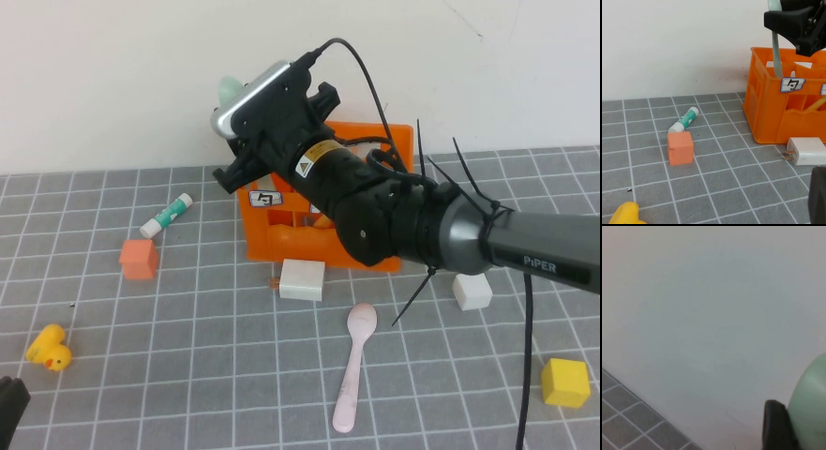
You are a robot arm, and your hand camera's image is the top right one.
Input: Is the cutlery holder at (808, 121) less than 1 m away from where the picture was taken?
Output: Yes.
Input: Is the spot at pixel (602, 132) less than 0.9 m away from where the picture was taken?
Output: Yes.
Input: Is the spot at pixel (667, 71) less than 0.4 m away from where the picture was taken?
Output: No.
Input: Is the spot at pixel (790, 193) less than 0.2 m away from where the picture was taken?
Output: No.
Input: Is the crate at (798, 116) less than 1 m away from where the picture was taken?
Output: Yes.
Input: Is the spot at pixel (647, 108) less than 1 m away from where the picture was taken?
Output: Yes.
